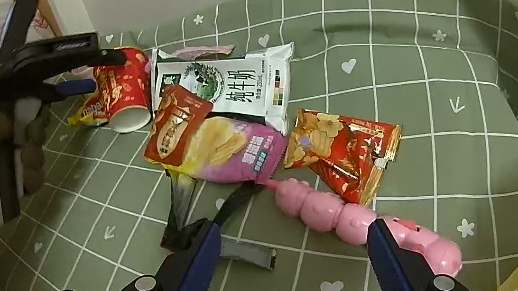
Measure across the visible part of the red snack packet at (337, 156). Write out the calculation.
Physical span ≈ 7.7 cm
Endpoints: (287, 148), (385, 165)
Span in pixels = √((385 - 287)² + (165 - 148)²) = 99 px
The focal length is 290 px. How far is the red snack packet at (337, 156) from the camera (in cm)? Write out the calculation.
Depth = focal length · physical span / span in pixels = 290 · 7.7 / 99 = 22.6 cm
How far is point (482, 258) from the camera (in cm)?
16.2
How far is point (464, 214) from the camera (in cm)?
18.3
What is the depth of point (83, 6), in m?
0.351
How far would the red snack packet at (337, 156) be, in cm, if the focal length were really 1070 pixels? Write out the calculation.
Depth = focal length · physical span / span in pixels = 1070 · 7.7 / 99 = 83.2 cm
